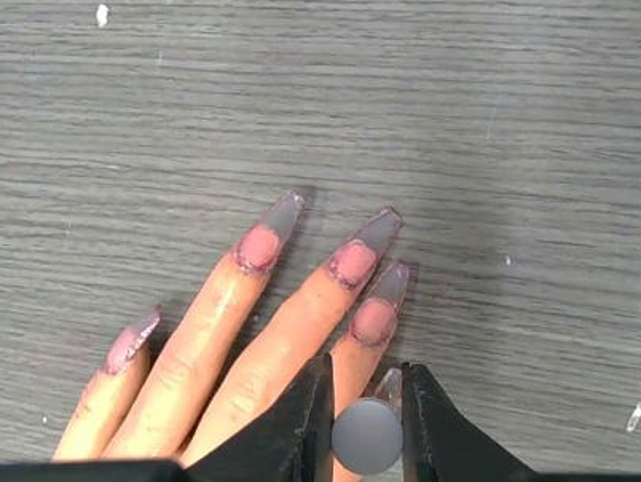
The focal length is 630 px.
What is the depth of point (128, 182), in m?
0.187
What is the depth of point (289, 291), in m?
0.181
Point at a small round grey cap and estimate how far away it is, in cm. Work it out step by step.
Pixel: (369, 428)
Edge pixels: (367, 398), (367, 474)
Size in pixels = 474 - 398 = 76 px
Physical size: about 1.5 cm
Distance from the camera = focal length * physical size / size in pixels = 630 * 1.5 / 76 = 12.4 cm
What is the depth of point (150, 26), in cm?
17.4
